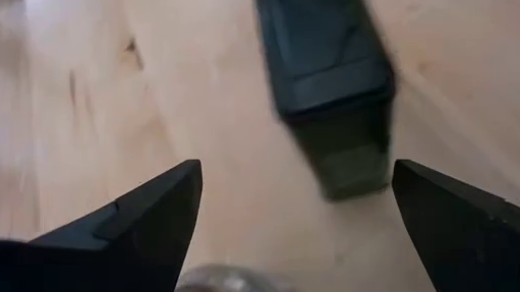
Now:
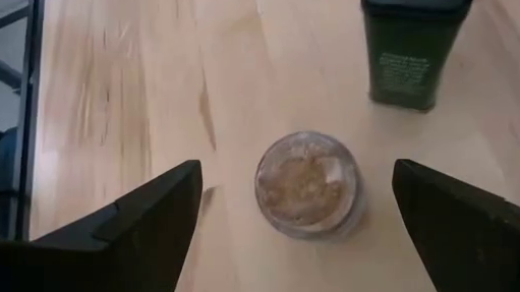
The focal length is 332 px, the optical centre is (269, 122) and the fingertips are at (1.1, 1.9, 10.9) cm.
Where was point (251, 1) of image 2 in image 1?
[153, 106]
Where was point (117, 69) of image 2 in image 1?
[6, 211]
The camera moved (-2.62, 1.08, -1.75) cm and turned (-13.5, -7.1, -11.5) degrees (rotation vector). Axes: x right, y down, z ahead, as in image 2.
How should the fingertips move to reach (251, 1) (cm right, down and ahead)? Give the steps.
Match in image 1: (153, 106)
Lens distortion: small
Without the rotation = (153, 106) rotated by (13.5, 7.1, 11.5) degrees = (206, 8)
Disparity in x = 206 - 251 = -45 px
Pixels from centre = 206 - 269 = -63 px
Depth = (focal length * move right - pixels from centre * move ahead) / disparity = (332 * (-2.62) - (-63) * (-1.75)) / (-45) = (-869.84 - 110.25) / (-45) = -980.09 / (-45) = 21.8 cm
Right of the camera = (x - centre x) * depth / focal length = (251 - 269) * 21.8 / 332 = -1.2 cm
Down from the camera = (y - centre y) * depth / focal length = (1 - 122) * 21.8 / 332 = -7.9 cm
Offset = (right, down, depth) - fingertips = (-1.2, -7.9, 21.8) - (1.1, 1.9, 10.9) = (-2.3, -9.8, 10.9) cm
Between the fingers? no
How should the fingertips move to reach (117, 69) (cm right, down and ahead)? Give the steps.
Match in image 1: (6, 211)
Lens distortion: small
Without the rotation = (6, 211) rotated by (13.5, 7.1, 11.5) degrees = (67, 83)
Disparity in x = 67 - 117 = -50 px
Pixels from centre = 67 - 269 = -202 px
Depth = (focal length * move right - pixels from centre * move ahead) / disparity = (332 * (-2.62) - (-202) * (-1.75)) / (-50) = (-869.84 - 353.5) / (-50) = -1223.34 / (-50) = 24.5 cm
Right of the camera = (x - centre x) * depth / focal length = (117 - 269) * 24.5 / 332 = -11.2 cm
Down from the camera = (y - centre y) * depth / focal length = (69 - 122) * 24.5 / 332 = -3.9 cm
Offset = (right, down, depth) - fingertips = (-11.2, -3.9, 24.5) - (1.1, 1.9, 10.9) = (-12.3, -5.8, 13.6) cm
Between the fingers? no
